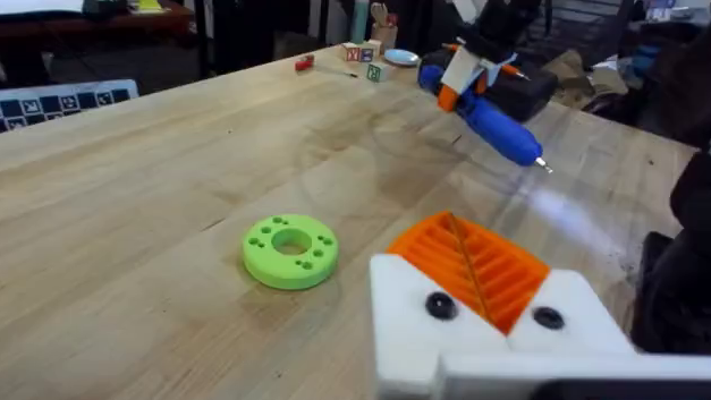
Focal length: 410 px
> Tell me the distance from the viewpoint to the surface at (115,56). Tell me briefly.
The surface at (115,56) is at a depth of 288 centimeters.
> Give the depth of the screwdriver at pixel (494,116) relative to the camera. Answer in a sentence.
The screwdriver at pixel (494,116) is at a depth of 55 centimeters.
> Find the depth of the disc at pixel (290,249). Answer in a sentence.
From the look of it, the disc at pixel (290,249) is 40 centimeters from the camera.
> Is the surface at (329,286) at a shallower depth than the surface at (593,159)? Yes or no?
Yes
> What distance separates the screwdriver at pixel (494,116) from the disc at pixel (290,249)? Answer in a sentence.
The distance from the screwdriver at pixel (494,116) to the disc at pixel (290,249) is 33 centimeters.
> In the actual world, the surface at (115,56) is how far from the surface at (593,159)? Answer in a sentence.
Measured point to point, the surface at (115,56) and the surface at (593,159) are 317 centimeters apart.
> Would the surface at (90,382) be farther from the viewpoint than the surface at (610,36)? Yes or no?
No
